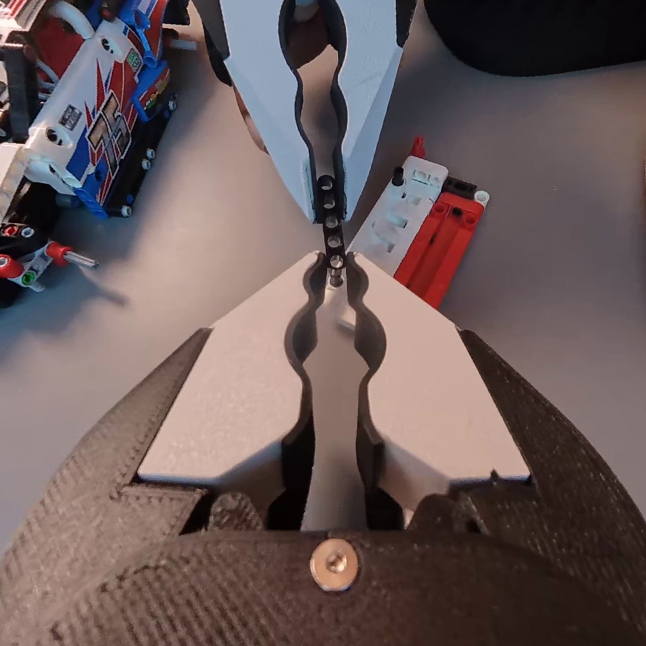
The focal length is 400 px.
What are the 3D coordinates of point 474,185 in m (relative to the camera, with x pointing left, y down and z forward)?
(-0.080, -0.073, 0.199)

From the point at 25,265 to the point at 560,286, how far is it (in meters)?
0.246

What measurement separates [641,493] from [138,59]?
314mm

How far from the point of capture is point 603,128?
0.225 metres

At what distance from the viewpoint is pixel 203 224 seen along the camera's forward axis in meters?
0.207

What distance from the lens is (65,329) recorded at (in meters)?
0.187

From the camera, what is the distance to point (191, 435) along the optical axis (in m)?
0.073

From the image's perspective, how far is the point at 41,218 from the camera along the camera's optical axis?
19.7cm

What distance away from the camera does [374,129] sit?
14.4 cm

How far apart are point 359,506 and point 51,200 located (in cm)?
20.5

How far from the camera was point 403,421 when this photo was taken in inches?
2.94

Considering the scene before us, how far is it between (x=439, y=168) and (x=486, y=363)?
14.8 centimetres

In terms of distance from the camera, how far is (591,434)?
0.163m

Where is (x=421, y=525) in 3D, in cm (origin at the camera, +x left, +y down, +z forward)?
(-1.5, 2.9, 6.0)

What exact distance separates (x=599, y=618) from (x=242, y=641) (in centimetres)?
4.1

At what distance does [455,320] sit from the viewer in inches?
7.21

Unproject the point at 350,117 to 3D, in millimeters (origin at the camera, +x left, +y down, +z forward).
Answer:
(-10, -76, 138)
